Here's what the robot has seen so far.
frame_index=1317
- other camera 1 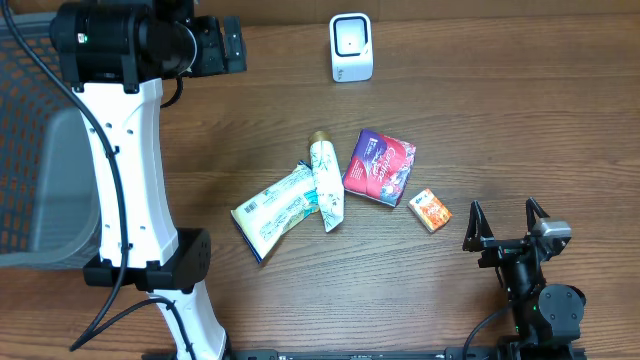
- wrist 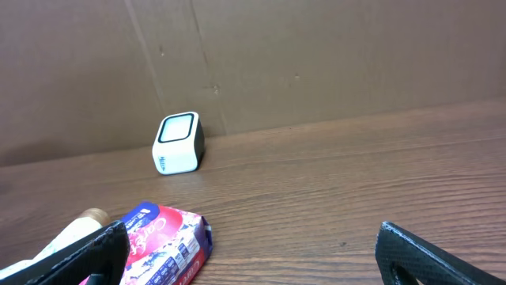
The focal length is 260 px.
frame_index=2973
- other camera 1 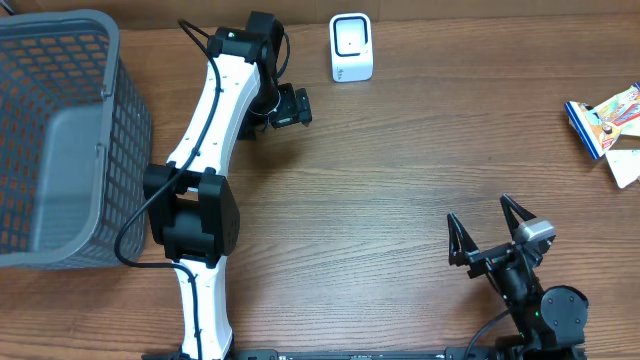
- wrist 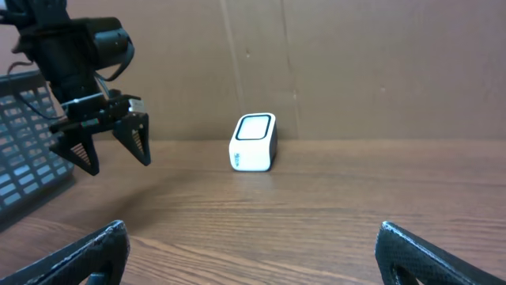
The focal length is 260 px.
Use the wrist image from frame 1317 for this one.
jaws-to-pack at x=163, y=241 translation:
9.7 cm to the left / 14.5 cm down / 13.7 cm forward
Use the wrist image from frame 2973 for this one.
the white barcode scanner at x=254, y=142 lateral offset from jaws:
0.4 cm to the right
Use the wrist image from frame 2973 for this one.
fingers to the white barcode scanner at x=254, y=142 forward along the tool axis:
41.1 cm
